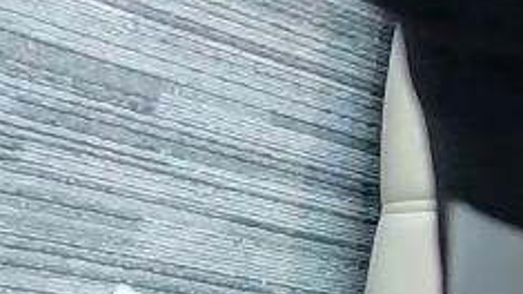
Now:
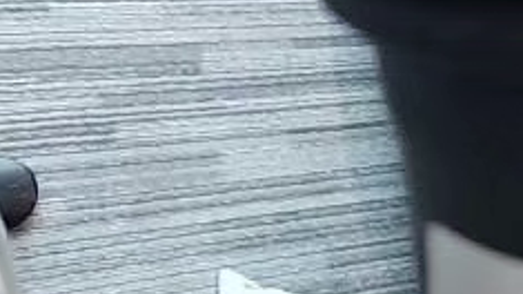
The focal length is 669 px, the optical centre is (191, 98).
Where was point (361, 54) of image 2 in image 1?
[342, 156]
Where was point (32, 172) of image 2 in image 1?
out of view
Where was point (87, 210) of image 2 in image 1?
out of view
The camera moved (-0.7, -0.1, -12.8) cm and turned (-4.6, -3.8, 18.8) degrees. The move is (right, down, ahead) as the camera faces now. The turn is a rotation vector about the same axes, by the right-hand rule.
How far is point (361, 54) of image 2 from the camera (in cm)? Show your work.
In image 1: (342, 156)
Lens distortion: small
Without the rotation = (342, 156) rotated by (4.6, 3.8, -18.8) degrees = (391, 44)
Shift in x = 391 − 361 = 30 px
Pixels from centre = 391 − 191 = 200 px
Depth = (focal length × move right − pixels from centre × move ahead) ÷ shift = (669 × (-0.7) − 200 × (-12.8)) ÷ 30 = (-468.3 − (-2560)) ÷ 30 = 2091.7 ÷ 30 = 69.7 cm
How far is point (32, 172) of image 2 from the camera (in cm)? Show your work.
In image 1: out of view, so can't triangulate
Depth ≈ 56.9 cm
